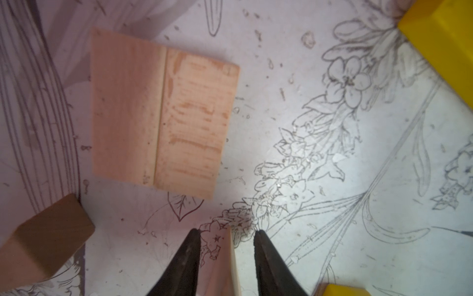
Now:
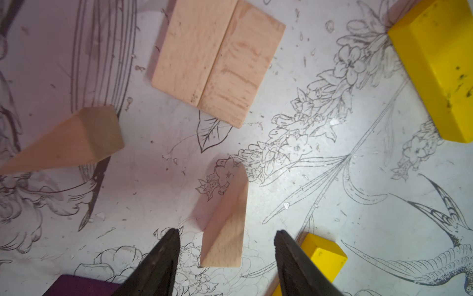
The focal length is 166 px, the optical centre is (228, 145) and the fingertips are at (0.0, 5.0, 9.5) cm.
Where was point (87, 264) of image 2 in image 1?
out of view
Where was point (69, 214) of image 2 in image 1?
out of view
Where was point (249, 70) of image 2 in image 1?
[204, 133]
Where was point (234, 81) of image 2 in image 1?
[189, 149]
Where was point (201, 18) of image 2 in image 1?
[126, 86]
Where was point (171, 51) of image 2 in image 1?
[104, 133]
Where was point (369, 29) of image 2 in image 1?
[369, 29]
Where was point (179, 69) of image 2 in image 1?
[119, 151]
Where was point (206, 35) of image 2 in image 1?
[139, 105]
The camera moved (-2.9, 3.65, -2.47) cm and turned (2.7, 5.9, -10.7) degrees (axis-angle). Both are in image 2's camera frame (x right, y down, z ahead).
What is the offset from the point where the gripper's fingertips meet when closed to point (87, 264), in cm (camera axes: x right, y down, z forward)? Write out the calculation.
Match in image 1: out of view, so can't triangulate
Estimated depth ≈ 14.3 cm
Right of the camera ≈ -12.2 cm
Down from the camera ≈ 9.7 cm
Offset = (right, down, depth) - fingertips = (-12.2, 9.7, 14.3) - (0.0, 5.0, 9.5) = (-12.2, 4.7, 4.8) cm
Is that point where the fingertips would close? no
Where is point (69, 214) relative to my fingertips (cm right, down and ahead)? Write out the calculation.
Match in image 1: out of view, so can't triangulate
Estimated depth ≈ 13.1 cm
Right of the camera ≈ -12.6 cm
Down from the camera ≈ 5.2 cm
Offset = (right, down, depth) - fingertips = (-12.6, 5.2, 13.1) - (0.0, 5.0, 9.5) = (-12.6, 0.2, 3.6) cm
Is that point where the fingertips would close? no
